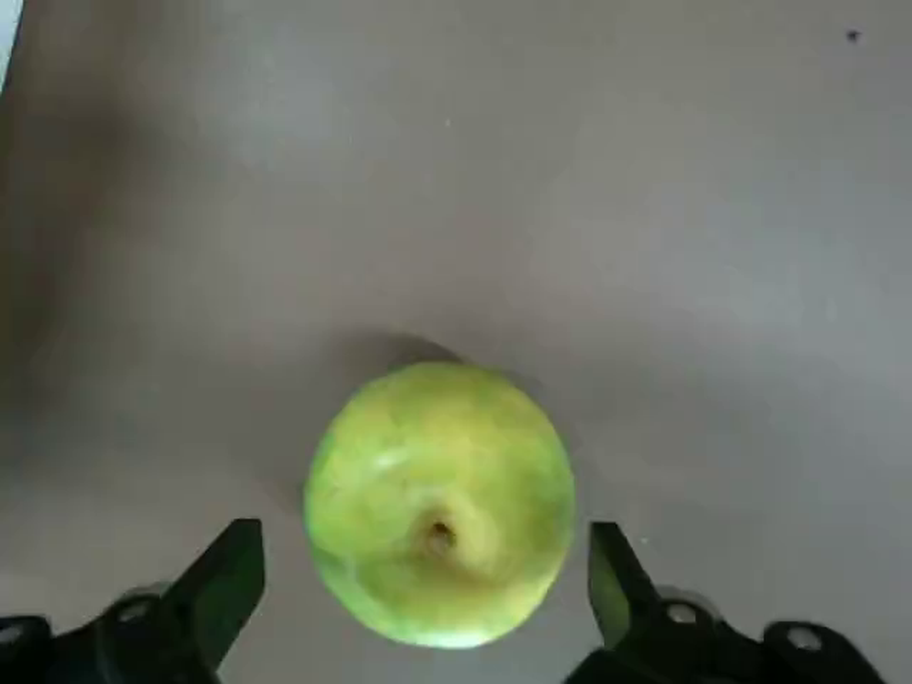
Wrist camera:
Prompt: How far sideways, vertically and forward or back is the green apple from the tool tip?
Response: 0.3 centimetres right / 1.7 centimetres up / 1.3 centimetres back

